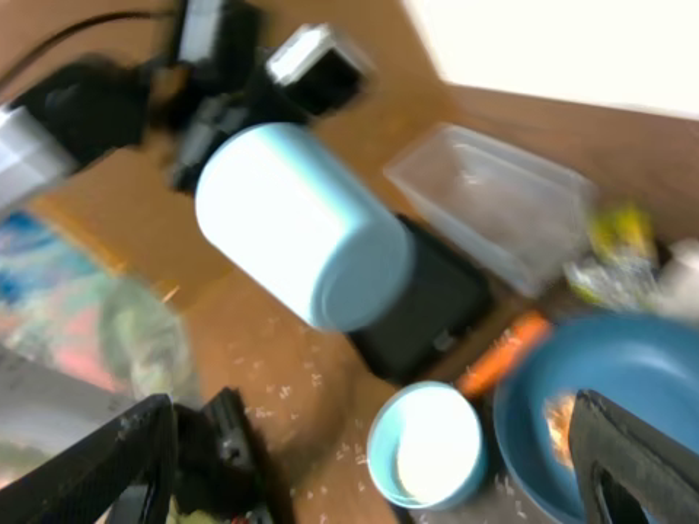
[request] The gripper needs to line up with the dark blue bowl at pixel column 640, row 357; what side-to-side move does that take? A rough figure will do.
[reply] Best guess: 24 cm to the right.
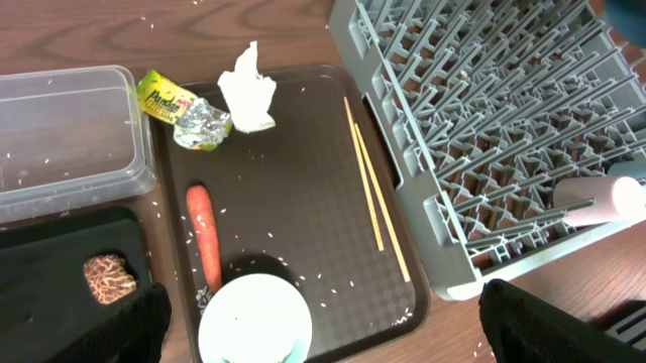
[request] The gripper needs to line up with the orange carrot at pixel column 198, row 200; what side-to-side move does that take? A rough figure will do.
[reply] Best guess: 16 cm to the left.
